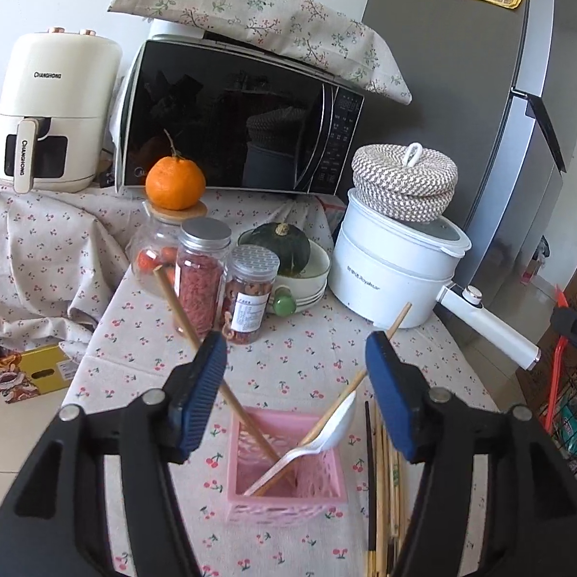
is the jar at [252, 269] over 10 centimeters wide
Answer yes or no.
No

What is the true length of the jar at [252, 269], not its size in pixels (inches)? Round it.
5 inches

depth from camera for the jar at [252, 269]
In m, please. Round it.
0.33 meters

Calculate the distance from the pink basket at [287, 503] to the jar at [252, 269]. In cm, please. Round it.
24 centimeters

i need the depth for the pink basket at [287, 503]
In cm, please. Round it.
14 centimeters

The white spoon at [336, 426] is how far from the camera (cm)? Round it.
16 centimeters

